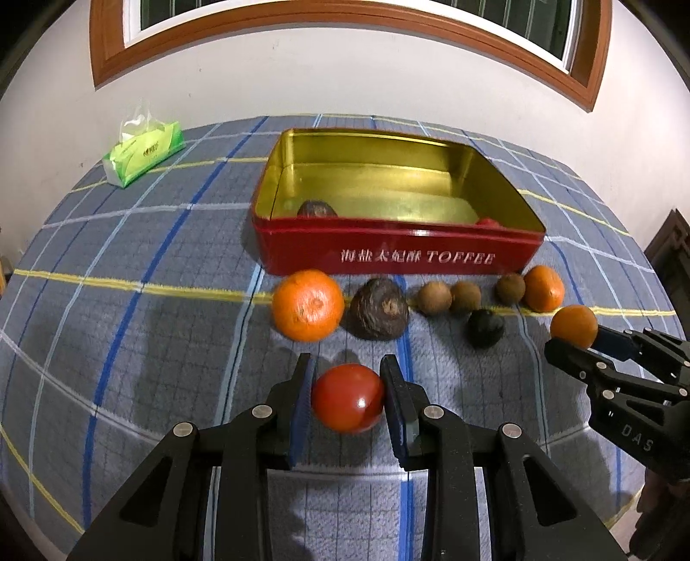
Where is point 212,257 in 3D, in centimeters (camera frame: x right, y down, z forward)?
(-11.0, -2.8, 19.6)

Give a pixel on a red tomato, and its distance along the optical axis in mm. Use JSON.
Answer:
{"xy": [347, 404], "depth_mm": 94}

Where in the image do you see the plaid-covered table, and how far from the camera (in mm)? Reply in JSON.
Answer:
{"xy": [130, 302], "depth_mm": 163}

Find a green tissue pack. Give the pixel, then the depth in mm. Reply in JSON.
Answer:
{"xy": [145, 156], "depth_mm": 279}

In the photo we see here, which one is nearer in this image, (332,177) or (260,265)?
(260,265)

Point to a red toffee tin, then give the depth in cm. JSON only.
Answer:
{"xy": [401, 255], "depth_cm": 18.0}

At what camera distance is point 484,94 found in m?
0.49

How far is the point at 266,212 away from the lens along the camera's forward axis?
203mm

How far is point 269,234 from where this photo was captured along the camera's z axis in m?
0.16

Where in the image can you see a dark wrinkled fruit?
(317,210)

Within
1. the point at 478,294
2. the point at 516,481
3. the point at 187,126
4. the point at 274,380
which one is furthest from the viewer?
the point at 187,126

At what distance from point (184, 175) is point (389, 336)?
1.081 ft

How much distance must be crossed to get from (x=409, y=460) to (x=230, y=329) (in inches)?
5.35

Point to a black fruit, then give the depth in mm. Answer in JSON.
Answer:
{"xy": [486, 328], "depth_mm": 153}

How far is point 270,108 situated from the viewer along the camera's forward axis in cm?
52.2

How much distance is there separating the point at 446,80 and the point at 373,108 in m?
0.21

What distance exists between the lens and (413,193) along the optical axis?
0.885 feet

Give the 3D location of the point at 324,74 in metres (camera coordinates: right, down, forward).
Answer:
(-0.051, -0.508, 0.467)

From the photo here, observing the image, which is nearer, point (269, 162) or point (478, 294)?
point (478, 294)

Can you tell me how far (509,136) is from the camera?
57.7cm

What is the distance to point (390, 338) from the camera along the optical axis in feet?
0.50

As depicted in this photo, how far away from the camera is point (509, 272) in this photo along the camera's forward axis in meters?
0.20

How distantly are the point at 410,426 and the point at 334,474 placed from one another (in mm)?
72
